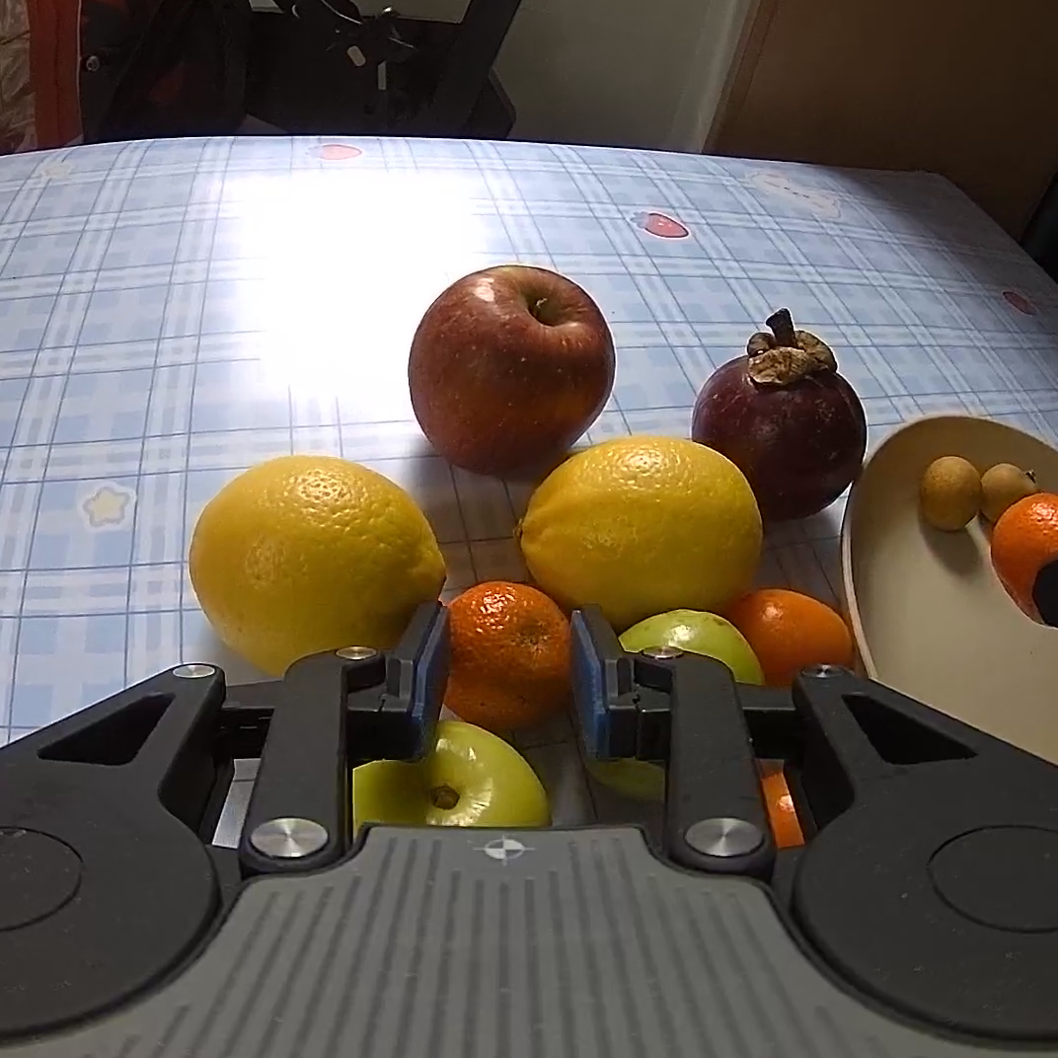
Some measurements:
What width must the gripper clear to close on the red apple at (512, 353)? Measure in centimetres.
6.0 centimetres
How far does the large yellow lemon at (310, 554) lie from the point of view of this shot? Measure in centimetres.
14.8 centimetres
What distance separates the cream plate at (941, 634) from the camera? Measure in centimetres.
21.5 centimetres
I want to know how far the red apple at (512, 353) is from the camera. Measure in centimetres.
19.8 centimetres
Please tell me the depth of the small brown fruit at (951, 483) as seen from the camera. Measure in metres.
0.238 metres
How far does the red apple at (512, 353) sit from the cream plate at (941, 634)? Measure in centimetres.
17.1 centimetres
